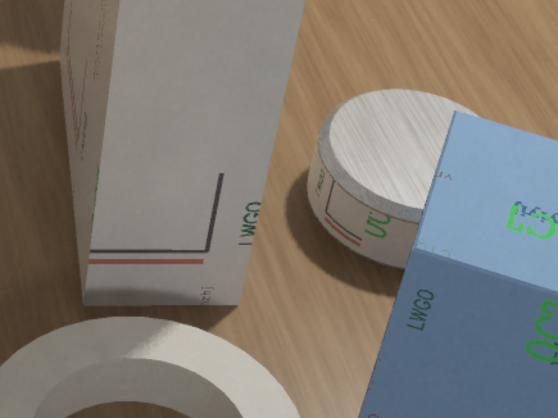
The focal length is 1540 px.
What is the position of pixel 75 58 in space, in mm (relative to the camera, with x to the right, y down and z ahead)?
(-85, -63, 634)

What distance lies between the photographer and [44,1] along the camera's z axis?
0.73 meters

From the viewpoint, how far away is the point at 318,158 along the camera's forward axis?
63.9cm

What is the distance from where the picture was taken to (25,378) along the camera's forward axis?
0.53 m

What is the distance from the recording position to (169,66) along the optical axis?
0.52m

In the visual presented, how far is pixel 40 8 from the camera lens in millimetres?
730

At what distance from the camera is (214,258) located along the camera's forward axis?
0.59 meters

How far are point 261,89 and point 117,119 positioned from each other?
0.05 meters

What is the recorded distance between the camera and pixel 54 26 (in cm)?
72.2

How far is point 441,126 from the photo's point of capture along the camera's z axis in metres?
0.66

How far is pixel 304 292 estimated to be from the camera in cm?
62.0

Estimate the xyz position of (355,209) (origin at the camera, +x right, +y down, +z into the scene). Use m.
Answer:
(0.031, 0.000, 0.624)

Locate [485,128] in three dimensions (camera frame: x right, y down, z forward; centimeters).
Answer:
(6.1, -2.4, 45.4)
